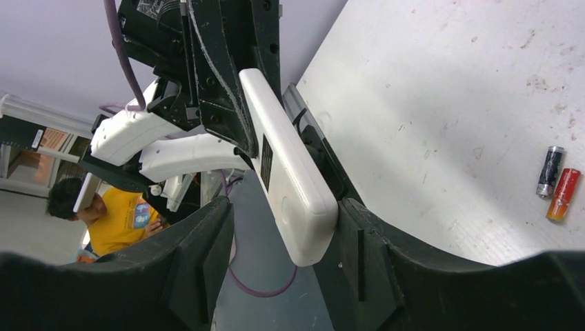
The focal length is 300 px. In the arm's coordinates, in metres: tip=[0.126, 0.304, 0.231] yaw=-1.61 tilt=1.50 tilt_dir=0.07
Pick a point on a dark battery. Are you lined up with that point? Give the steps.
Dark battery: at (545, 189)
Where the gripper would land if lowered straight down: (288, 202)
Error right in the image ≈ 0.050 m
Error up in the image ≈ 0.049 m
Image right, in the arm's axes = (cos(yaw), sin(yaw)) = (cos(-1.61), sin(-1.61)) = (-0.039, -0.999)
Image up, in the arm's axes = (-sin(yaw), cos(yaw)) = (0.999, -0.039)
Move = error right × image right + error up × image up = 0.050 × (-0.039, -0.999) + 0.049 × (0.999, -0.039) = (0.047, -0.052) m
Goal = tip + move = (0.126, 0.304) + (0.047, -0.052) = (0.173, 0.252) m
Length of the move = √(0.047² + (-0.052)²) = 0.070 m
Lined up (within 0.02 m)? 0.070 ≥ 0.02, so no
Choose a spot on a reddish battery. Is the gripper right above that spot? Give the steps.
Reddish battery: at (569, 177)
Where the gripper would land if lowered straight down: (288, 202)
Error right in the image ≈ 0.068 m
Error up in the image ≈ 0.051 m
Image right, in the arm's axes = (cos(yaw), sin(yaw)) = (cos(-1.61), sin(-1.61)) = (-0.039, -0.999)
Image up, in the arm's axes = (-sin(yaw), cos(yaw)) = (0.999, -0.039)
Move = error right × image right + error up × image up = 0.068 × (-0.039, -0.999) + 0.051 × (0.999, -0.039) = (0.048, -0.070) m
Goal = tip + move = (0.126, 0.304) + (0.048, -0.070) = (0.174, 0.234) m
Length of the move = √(0.048² + (-0.070)²) = 0.085 m
Lined up (within 0.02 m)? 0.085 ≥ 0.02, so no
